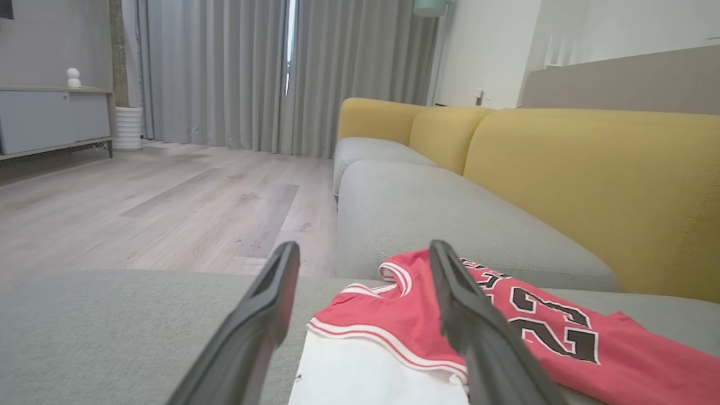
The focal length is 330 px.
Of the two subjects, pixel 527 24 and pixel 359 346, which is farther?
pixel 527 24

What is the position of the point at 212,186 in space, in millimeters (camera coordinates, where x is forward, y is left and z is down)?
(2069, 917, -96)

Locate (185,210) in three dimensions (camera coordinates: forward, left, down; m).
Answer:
(1.638, 0.869, 0.040)

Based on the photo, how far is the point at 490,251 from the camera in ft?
2.163

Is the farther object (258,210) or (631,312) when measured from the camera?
(258,210)

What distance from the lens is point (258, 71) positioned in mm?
3402

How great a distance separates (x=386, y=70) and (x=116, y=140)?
2.559 m

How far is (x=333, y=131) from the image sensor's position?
11.848 feet

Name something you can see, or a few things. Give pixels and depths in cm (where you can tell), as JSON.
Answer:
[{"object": "jersey", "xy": [537, 345]}, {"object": "sleeve", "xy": [368, 398], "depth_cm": 22.8}, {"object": "yellow sofa backrest", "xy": [604, 191], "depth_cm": 79.5}]

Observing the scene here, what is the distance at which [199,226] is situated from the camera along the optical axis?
1.462 metres

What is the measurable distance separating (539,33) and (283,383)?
2.049 metres

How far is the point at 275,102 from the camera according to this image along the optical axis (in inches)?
137.37

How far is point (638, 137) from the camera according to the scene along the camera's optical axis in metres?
0.744

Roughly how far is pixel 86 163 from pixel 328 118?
2.134 meters

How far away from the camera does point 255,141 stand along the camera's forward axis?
3.570 metres

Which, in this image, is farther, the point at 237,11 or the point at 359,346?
the point at 237,11

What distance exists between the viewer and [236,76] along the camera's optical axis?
134.09 inches

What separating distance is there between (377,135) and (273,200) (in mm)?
1196
